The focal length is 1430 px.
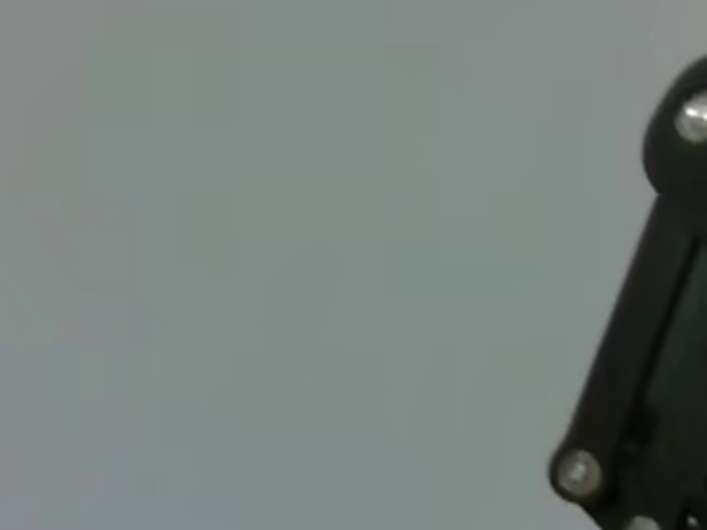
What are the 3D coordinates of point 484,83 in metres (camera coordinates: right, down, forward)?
(0.044, -0.061, 0.494)

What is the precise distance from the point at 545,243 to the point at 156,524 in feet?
0.614

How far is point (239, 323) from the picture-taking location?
1.342 ft

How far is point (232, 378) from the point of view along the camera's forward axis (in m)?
0.405

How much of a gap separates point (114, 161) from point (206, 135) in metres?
0.033

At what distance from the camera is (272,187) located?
42.5 cm

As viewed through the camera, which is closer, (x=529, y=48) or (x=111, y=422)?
(x=111, y=422)

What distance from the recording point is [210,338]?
15.82 inches

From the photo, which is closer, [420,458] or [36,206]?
[36,206]

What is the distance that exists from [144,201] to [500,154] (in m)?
0.149

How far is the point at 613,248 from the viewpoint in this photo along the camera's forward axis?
1.738 feet

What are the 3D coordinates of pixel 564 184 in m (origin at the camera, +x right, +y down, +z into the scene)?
(0.073, -0.028, 0.515)

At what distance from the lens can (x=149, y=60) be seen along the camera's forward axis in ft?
1.315

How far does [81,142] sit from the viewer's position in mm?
382

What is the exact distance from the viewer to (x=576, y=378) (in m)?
0.505

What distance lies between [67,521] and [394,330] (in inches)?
5.16

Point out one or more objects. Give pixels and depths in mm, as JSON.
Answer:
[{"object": "grey wall", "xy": [69, 95], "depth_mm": 381}]

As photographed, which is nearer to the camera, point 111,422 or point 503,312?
point 111,422
